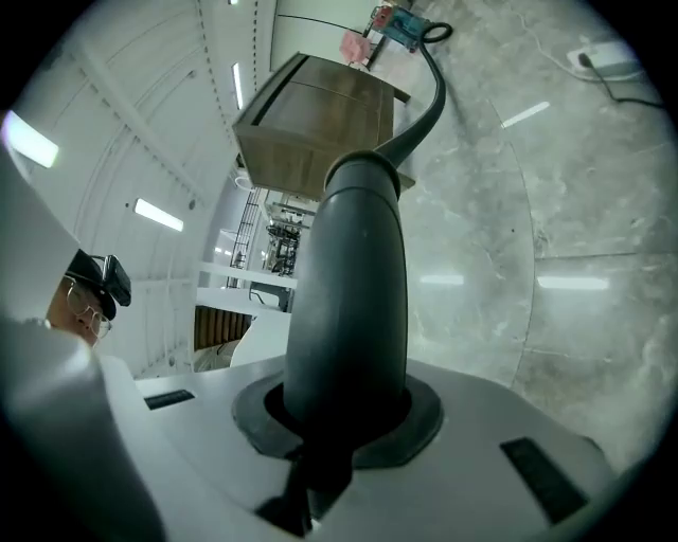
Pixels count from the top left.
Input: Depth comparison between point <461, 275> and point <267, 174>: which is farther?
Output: Point <267, 174> lies farther out.
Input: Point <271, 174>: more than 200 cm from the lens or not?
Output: nope
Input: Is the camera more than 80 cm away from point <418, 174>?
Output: nope
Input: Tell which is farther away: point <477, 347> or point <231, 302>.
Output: That's point <231, 302>.
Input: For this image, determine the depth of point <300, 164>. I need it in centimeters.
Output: Close to 62.2 cm.
